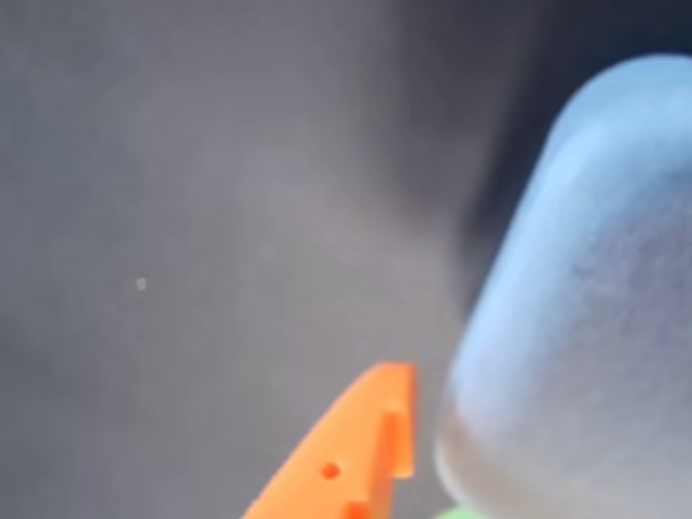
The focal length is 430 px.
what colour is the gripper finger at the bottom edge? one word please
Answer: orange
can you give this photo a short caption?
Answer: an orange gripper tip reaches in beside a pale, rounded object on a plain grey surface.
Which is more close to camera, the spot at pixel (34, 219) or the spot at pixel (95, 58)? Answer in a sentence.
Answer: That would be the spot at pixel (95, 58).
Please tell me the depth of the spot at pixel (198, 240) as seen from the camera. Measure in centimeters. Answer in a sentence.
Answer: The depth is 14.5 centimetres.
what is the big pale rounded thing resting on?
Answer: a grey surface
